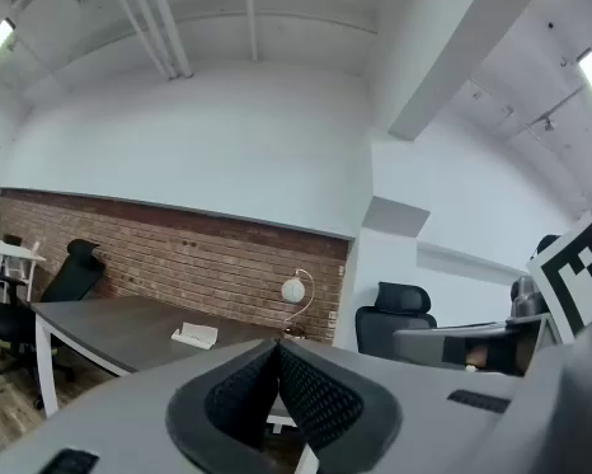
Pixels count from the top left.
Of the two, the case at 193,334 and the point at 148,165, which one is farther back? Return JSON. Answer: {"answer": "point at 148,165"}
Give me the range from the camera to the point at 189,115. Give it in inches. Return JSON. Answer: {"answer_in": 51.5}
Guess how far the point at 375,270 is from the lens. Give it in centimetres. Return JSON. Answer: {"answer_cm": 111.7}
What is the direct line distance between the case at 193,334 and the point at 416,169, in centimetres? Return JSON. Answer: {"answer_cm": 155.6}
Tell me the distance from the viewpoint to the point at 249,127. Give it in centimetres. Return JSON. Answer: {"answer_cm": 131.7}
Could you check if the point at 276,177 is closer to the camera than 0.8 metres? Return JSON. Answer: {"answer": false}
